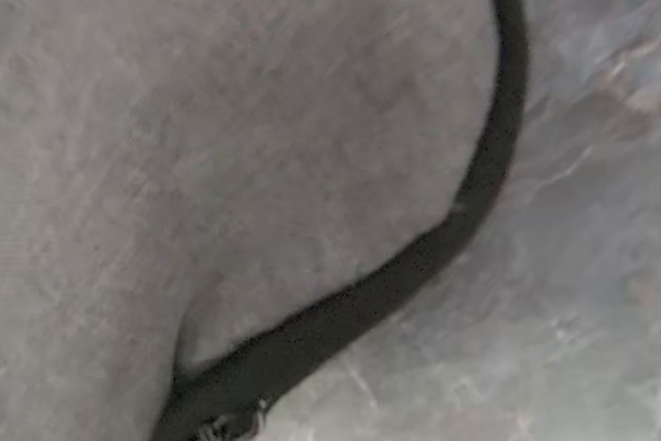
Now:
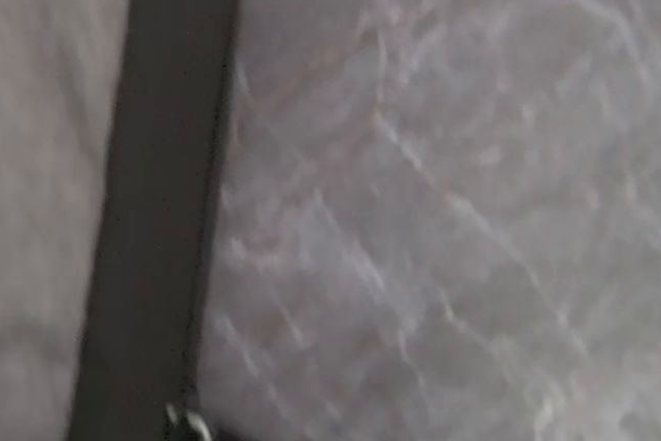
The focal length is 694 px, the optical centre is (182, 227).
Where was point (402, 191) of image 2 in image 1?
out of view
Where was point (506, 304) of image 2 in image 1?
out of view
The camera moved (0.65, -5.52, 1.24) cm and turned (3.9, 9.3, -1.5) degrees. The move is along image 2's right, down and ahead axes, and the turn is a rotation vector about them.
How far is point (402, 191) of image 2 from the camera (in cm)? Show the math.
Match in image 1: out of view, so can't triangulate
Estimated depth ≈ 9.8 cm
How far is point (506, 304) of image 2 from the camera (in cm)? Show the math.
Match in image 1: out of view, so can't triangulate
Estimated depth ≈ 9.8 cm
